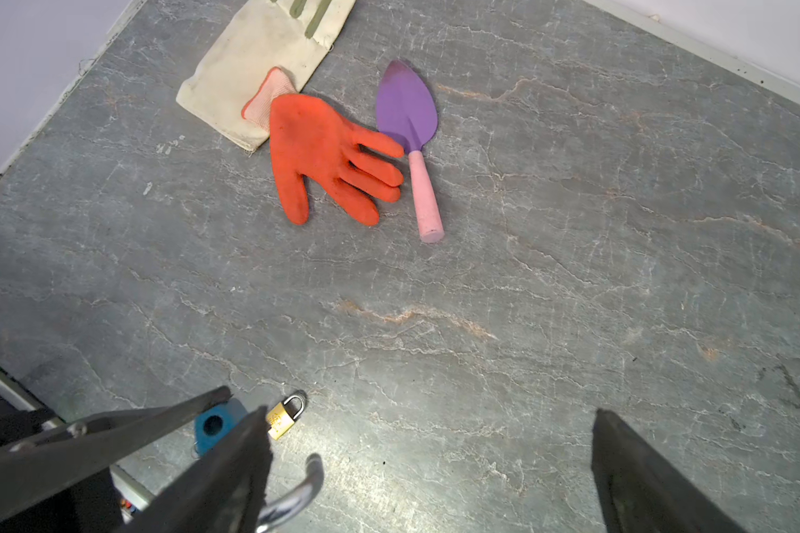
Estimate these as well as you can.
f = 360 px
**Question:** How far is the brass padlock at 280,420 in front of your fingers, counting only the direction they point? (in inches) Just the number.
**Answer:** 7.1

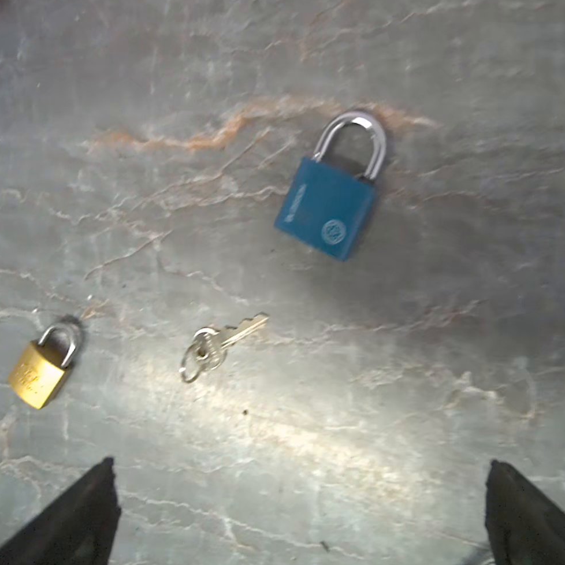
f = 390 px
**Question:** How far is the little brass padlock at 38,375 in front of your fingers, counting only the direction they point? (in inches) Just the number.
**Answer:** 3.8

